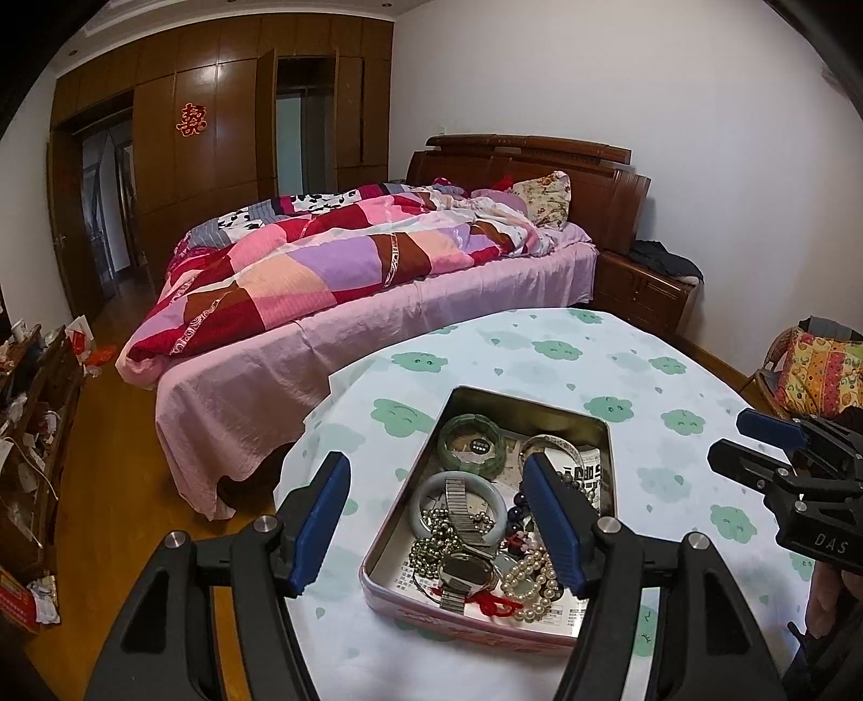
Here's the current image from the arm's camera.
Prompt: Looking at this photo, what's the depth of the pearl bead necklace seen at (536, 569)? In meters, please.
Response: The pearl bead necklace seen at (536, 569) is at a depth of 0.188 m.

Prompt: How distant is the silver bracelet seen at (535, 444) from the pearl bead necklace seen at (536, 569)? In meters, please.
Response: From the pearl bead necklace seen at (536, 569) to the silver bracelet seen at (535, 444) it is 0.134 m.

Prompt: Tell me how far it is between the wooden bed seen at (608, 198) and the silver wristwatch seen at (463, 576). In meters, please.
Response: The wooden bed seen at (608, 198) and the silver wristwatch seen at (463, 576) sit about 1.888 m from each other.

